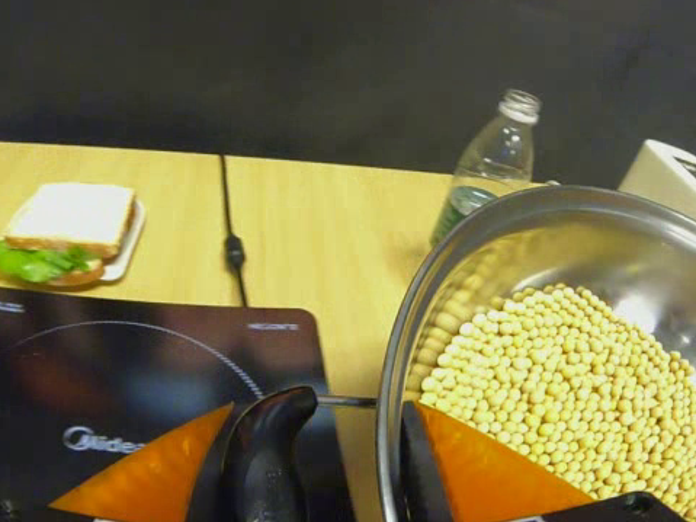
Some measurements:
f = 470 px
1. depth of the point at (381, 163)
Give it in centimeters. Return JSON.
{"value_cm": 72.0}
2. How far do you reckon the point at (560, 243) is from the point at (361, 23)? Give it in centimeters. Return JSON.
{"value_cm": 46.9}
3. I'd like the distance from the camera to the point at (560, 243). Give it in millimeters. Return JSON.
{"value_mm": 240}
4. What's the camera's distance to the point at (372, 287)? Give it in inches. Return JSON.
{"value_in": 18.6}
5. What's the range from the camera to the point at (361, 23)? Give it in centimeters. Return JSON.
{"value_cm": 54.2}
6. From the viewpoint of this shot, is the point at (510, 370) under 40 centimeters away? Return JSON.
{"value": true}
